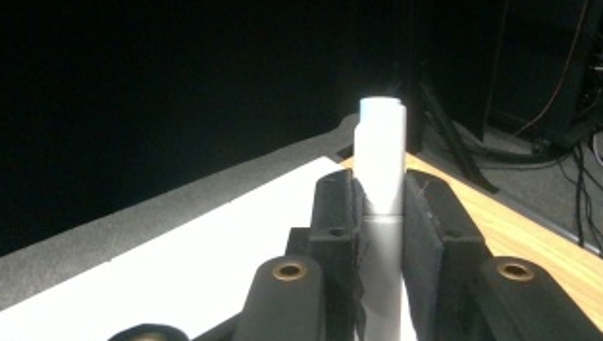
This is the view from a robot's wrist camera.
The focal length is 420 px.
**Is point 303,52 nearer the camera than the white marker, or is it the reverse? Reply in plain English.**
Between point 303,52 and the white marker, the one that comes first in depth is the white marker.

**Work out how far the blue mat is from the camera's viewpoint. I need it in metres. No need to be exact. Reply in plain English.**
No blue mat in view, so I can't say.

